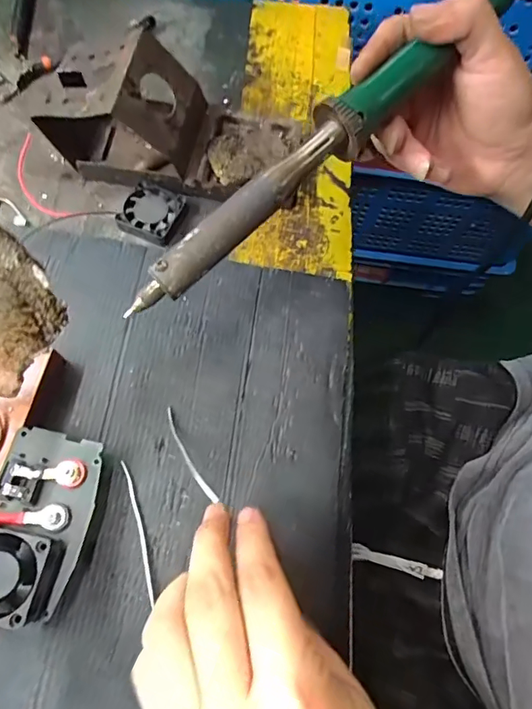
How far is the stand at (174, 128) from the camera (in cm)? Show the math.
Opposite edges: (70, 49), (266, 169)
Actual size ≈ 16.1 cm
Size in the image = √((266 - 70)² + (169 - 49)²) = 230 px
Focal length ≈ 470 px
Depth = focal length · actual size / size in the image = 470 · 16.1 / 230 = 32.9 cm
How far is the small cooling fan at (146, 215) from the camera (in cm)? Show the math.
Opposite edges: (124, 202), (178, 223)
Actual size ≈ 4.3 cm
Size in the image = √((178 - 124)² + (223 - 202)²) = 58 px
Depth = focal length · actual size / size in the image = 470 · 4.3 / 58 = 34.8 cm
